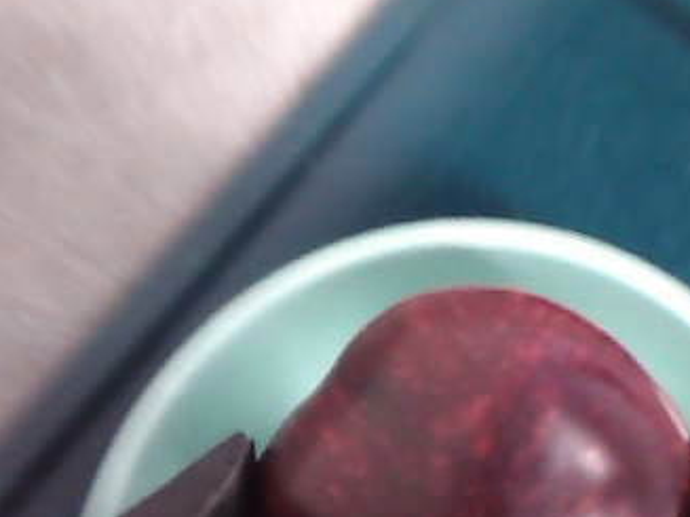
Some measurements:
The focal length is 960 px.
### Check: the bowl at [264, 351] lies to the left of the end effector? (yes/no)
Yes

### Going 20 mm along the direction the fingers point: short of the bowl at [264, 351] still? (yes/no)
Yes

